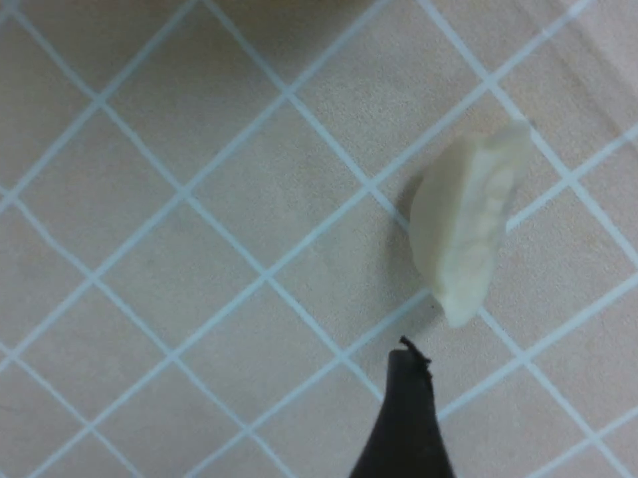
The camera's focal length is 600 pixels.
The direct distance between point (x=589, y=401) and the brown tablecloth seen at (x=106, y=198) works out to 185 mm.
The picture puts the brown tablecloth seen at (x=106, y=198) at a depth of 214 mm.
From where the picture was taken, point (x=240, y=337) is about 221 mm away.
